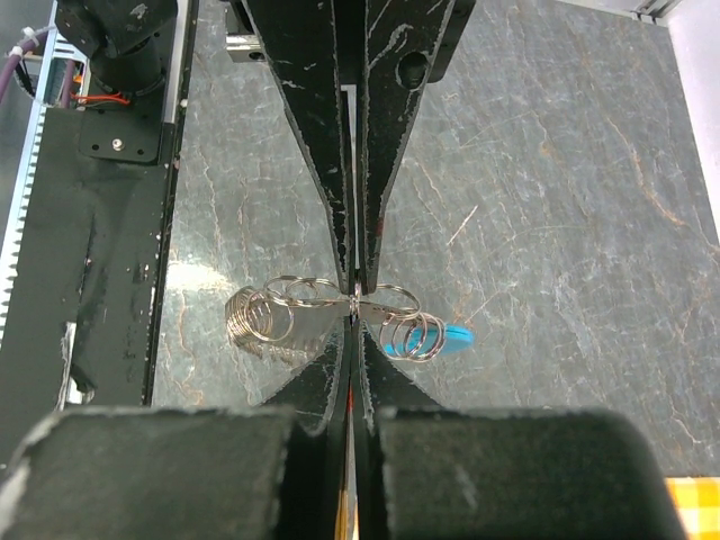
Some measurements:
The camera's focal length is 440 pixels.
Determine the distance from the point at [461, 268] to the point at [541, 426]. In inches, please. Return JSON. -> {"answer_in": 18.4}
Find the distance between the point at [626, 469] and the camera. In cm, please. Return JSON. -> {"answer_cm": 3.1}
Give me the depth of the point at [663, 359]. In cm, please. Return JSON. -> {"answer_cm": 52.6}
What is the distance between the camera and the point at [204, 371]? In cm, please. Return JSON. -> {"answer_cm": 39.8}
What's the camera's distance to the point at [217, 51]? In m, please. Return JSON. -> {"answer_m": 0.488}
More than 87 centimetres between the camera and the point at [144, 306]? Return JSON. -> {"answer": false}
